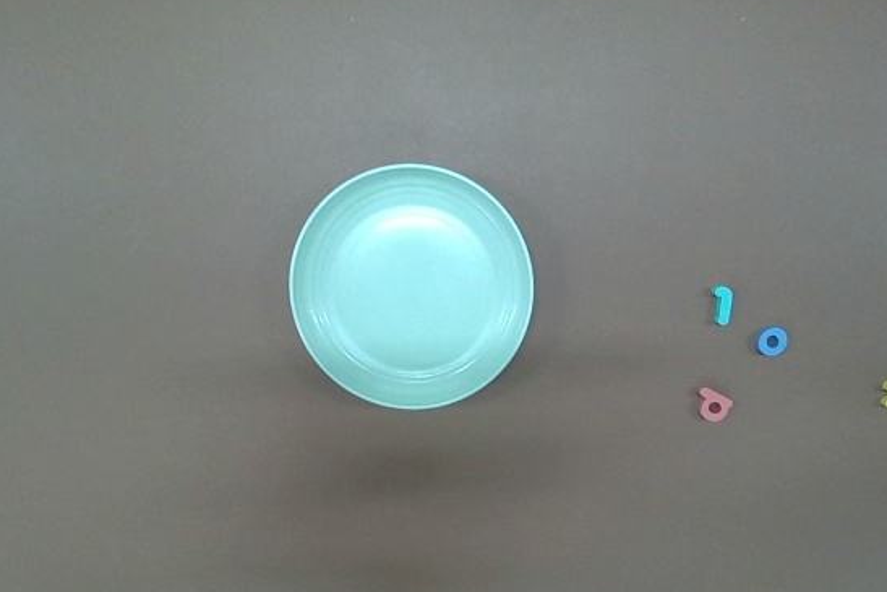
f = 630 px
Teleop here, how wide is the green plate at pixel x=414, y=286 so I can set the jaws? No need to be exact. Roughly 20 cm
For this image, determine the depth of the green plate at pixel x=414, y=286. No need to be exact. Roughly 53 cm
